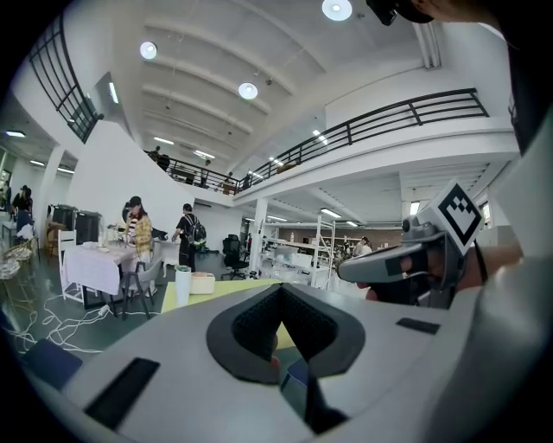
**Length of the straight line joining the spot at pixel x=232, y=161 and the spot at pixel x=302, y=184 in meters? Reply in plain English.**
Straight-line distance, the spot at pixel x=232, y=161 to the spot at pixel x=302, y=184: 6.76 m.

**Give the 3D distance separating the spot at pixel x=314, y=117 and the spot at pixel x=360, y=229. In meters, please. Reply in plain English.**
The vector from the spot at pixel x=314, y=117 to the spot at pixel x=360, y=229 has a length of 5.75 m.

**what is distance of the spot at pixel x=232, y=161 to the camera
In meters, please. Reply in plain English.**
The spot at pixel x=232, y=161 sits 7.72 m from the camera.

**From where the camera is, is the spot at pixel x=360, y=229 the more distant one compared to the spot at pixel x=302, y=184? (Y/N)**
Y

